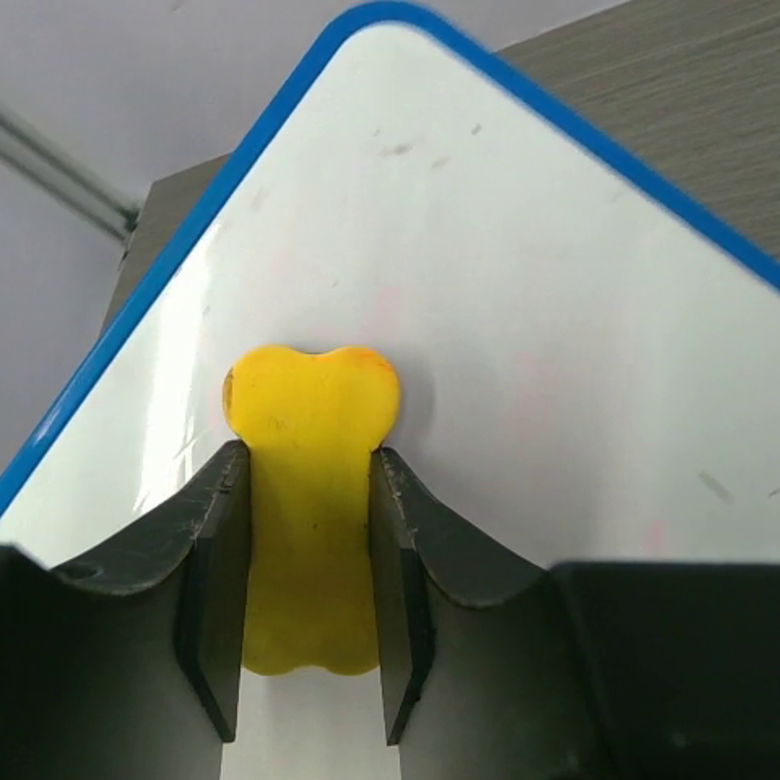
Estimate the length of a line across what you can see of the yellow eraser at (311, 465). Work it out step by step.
Physical size ≈ 6.6 cm
Opposite edges: (311, 355), (311, 665)
Apparent size = 665 - 355 = 310 px
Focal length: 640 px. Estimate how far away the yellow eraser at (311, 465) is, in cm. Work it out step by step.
Depth = focal length × physical size / apparent size = 640 × 6.6 / 310 = 13.6 cm
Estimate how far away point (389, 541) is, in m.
0.09
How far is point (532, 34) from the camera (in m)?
0.34
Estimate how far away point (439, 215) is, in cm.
15.1
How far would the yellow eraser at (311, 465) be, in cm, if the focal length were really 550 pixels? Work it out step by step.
Depth = focal length × physical size / apparent size = 550 × 6.6 / 310 = 11.7 cm
